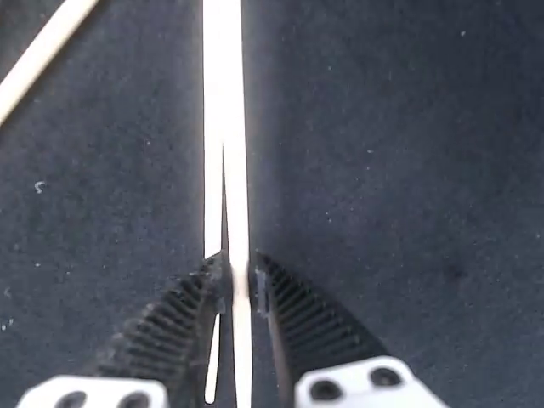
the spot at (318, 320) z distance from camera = 3.8 in
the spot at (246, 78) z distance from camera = 4.9 in
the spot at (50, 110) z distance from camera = 4.8 in
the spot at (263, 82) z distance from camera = 4.9 in
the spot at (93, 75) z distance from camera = 4.7 in
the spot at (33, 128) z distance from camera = 4.9 in
